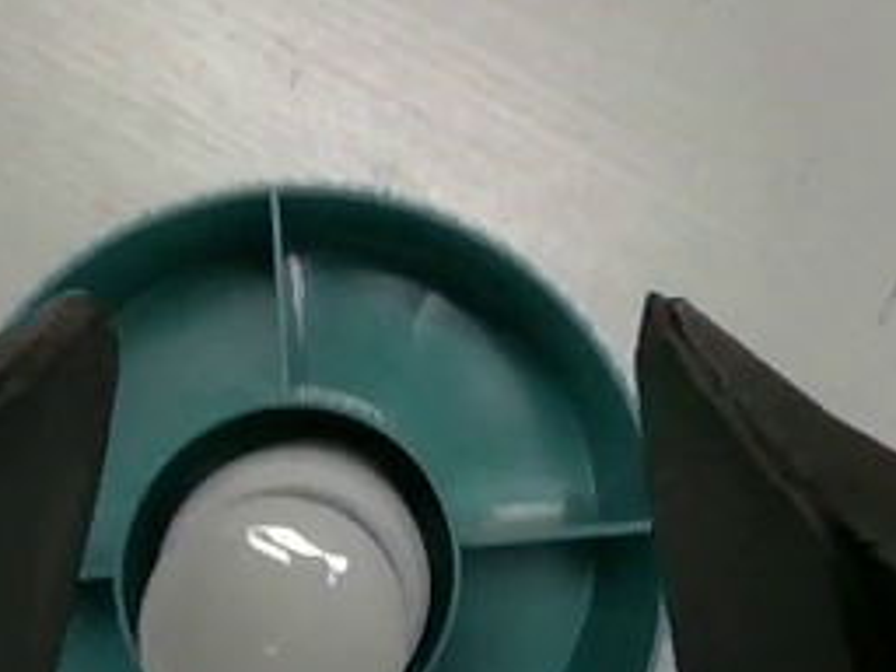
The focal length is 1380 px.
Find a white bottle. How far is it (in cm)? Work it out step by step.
Pixel: (281, 624)
Opposite edges: (157, 561), (418, 654)
Size in the image = √((418 - 157)² + (654 - 561)²) = 277 px
Actual size ≈ 3.7 cm
Distance = focal length · actual size / size in the image = 1380 · 3.7 / 277 = 18.4 cm
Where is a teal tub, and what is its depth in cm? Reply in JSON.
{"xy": [533, 474], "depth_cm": 34.0}
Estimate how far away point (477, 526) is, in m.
0.333
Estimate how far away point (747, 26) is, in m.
0.389
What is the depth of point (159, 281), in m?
0.319
